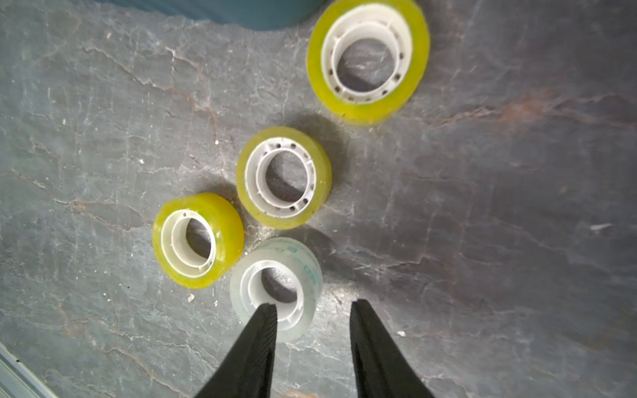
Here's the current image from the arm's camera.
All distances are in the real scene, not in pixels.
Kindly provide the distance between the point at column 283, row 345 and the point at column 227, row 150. Approximately 0.113 metres.
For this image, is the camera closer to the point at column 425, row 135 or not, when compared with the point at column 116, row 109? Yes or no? Yes
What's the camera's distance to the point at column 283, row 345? Roughly 0.139 metres.
